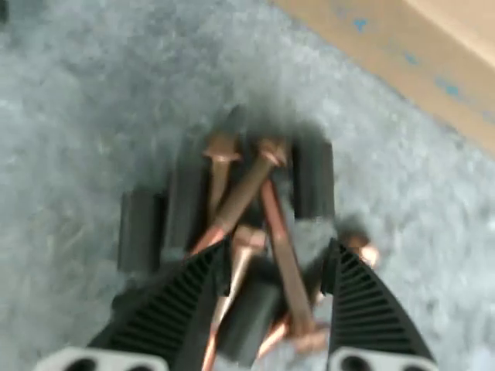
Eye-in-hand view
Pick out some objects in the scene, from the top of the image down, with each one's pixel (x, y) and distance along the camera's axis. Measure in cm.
1. cardboard box: [439, 55]; 12.7 cm
2. copper bolt: [221, 148]; 15.5 cm
3. copper bolt: [271, 153]; 15.5 cm
4. black cylinder: [312, 158]; 15.3 cm
5. black cylinder: [141, 214]; 15.3 cm
6. black cylinder: [186, 222]; 15.1 cm
7. copper bolt: [247, 242]; 15.2 cm
8. copper bolt: [359, 243]; 15.5 cm
9. copper bolt: [281, 330]; 15.3 cm
10. black cylinder: [242, 331]; 15.0 cm
11. copper bolt: [308, 337]; 14.0 cm

